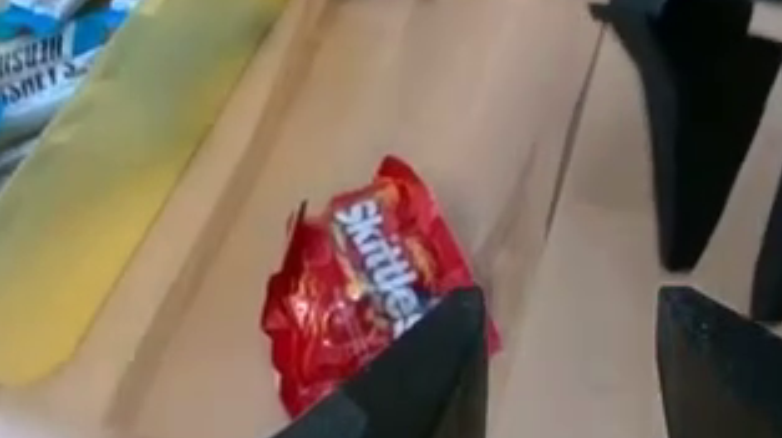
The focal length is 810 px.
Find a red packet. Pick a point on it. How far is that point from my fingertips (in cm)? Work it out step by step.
Where the fingertips would meet: at (575, 319), depth ≈ 11.0 cm
Red packet: at (374, 260), depth ≈ 27.2 cm
Forward = object depth - fingertip depth = 27.2 - 11.0 = 16.2 cm
Right of the fingertips ≈ -5.2 cm
Down from the fingertips ≈ 0.8 cm
Distance = √(forward² + right² + down²) = √(16.2² + (-5.2)² + 0.8²) = 17.0 cm
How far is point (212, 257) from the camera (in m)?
0.296
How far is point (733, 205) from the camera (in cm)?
26.9
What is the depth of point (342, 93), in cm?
33.2
